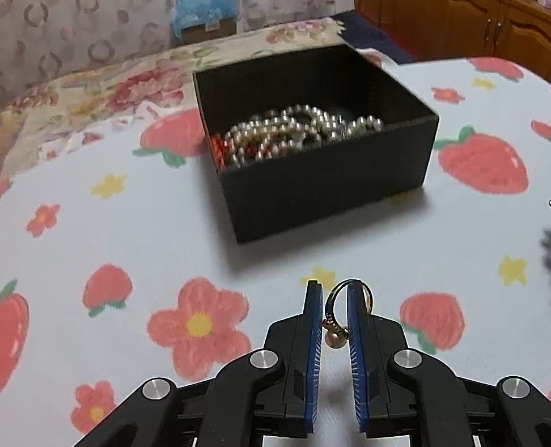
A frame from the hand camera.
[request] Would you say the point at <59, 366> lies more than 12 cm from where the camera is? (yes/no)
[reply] yes
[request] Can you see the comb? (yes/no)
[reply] no
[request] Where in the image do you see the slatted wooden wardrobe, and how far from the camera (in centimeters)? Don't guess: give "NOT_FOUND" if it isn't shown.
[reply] NOT_FOUND
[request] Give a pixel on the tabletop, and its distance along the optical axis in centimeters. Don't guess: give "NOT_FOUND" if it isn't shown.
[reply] <155, 239>, 21.3 cm
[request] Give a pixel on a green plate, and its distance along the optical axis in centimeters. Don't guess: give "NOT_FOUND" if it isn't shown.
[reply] NOT_FOUND
